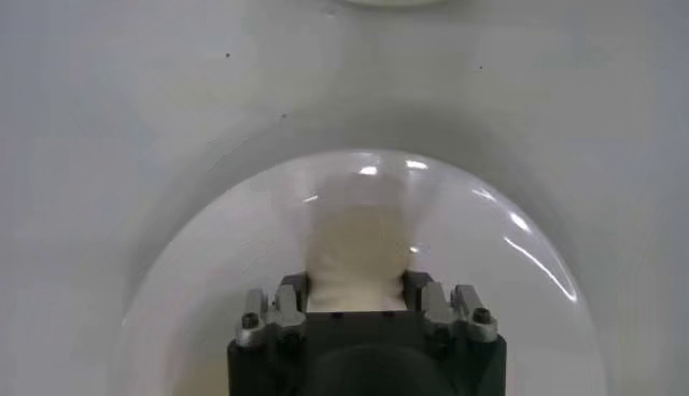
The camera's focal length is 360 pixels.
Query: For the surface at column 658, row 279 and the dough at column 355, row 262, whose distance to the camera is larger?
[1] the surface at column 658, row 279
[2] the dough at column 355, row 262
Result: [1] the surface at column 658, row 279
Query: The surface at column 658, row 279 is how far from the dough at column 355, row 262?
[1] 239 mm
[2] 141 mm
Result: [1] 239 mm
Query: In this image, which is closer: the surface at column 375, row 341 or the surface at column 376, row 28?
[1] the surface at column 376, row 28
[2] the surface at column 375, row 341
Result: [2] the surface at column 375, row 341
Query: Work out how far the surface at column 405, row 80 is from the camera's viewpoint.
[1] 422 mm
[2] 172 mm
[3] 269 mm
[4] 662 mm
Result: [3] 269 mm
